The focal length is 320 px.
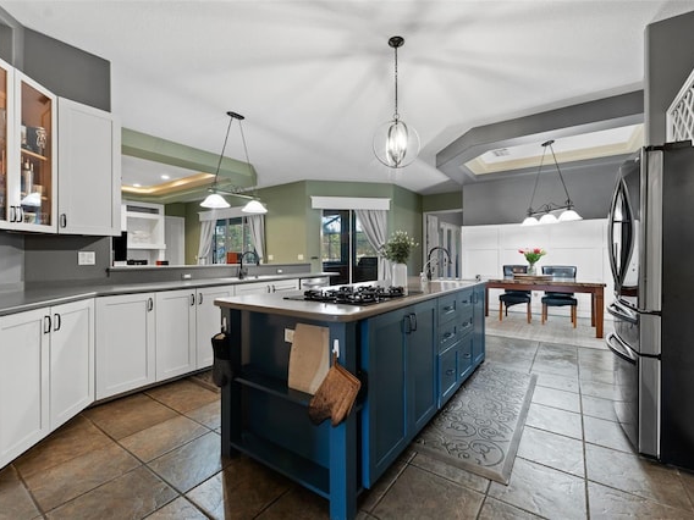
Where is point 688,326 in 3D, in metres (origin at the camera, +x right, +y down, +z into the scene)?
(1.81, 0.35, 1.62)

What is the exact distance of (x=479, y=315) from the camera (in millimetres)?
3147

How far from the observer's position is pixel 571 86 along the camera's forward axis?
10.2 feet

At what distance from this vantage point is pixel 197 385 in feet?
9.60

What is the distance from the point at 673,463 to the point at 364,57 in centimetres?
338

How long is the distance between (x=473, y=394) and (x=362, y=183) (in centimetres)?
502

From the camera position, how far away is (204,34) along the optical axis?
2409 mm

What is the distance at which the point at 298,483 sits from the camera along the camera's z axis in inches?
63.0

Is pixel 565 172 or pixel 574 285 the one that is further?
pixel 565 172

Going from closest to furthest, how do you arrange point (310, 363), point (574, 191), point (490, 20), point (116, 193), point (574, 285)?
point (310, 363) < point (490, 20) < point (116, 193) < point (574, 285) < point (574, 191)

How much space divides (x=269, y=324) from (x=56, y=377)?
145cm

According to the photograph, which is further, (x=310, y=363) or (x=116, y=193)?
(x=116, y=193)

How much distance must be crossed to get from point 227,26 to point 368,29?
101 centimetres

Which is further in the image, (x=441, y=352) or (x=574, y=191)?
(x=574, y=191)

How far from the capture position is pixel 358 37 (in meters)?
2.40

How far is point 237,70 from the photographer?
2.88 meters

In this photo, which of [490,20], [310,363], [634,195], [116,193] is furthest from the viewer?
[116,193]

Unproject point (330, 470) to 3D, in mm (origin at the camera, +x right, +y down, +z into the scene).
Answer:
(-68, 929, 1405)

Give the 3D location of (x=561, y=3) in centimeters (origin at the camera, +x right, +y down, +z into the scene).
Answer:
(143, -171, 206)

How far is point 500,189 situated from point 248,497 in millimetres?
6829

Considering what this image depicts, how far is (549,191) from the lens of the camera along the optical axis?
612 centimetres

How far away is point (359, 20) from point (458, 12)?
678mm

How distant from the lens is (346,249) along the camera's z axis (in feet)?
22.1
